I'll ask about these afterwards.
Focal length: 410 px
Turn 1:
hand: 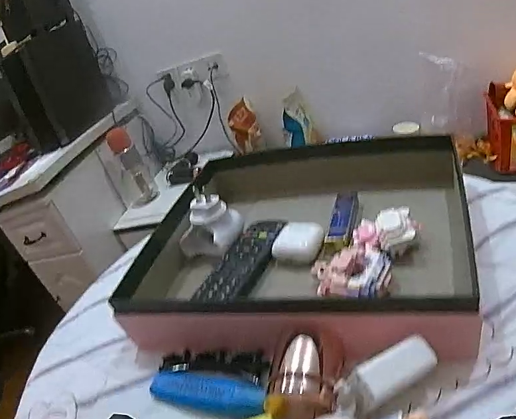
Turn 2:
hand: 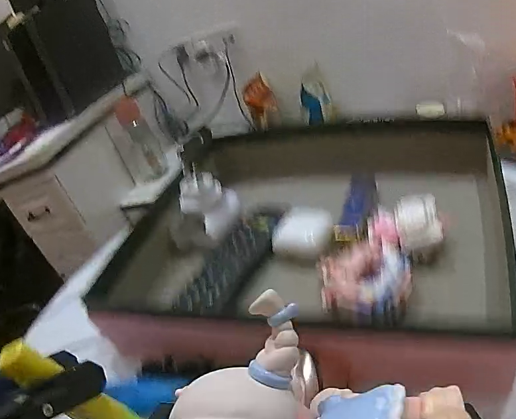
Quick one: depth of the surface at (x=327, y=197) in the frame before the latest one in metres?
0.443 m
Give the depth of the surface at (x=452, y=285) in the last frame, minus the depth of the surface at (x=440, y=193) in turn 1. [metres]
-0.148 m
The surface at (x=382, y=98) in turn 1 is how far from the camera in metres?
1.160 m
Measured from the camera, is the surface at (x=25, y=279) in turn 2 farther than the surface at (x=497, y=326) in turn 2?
yes
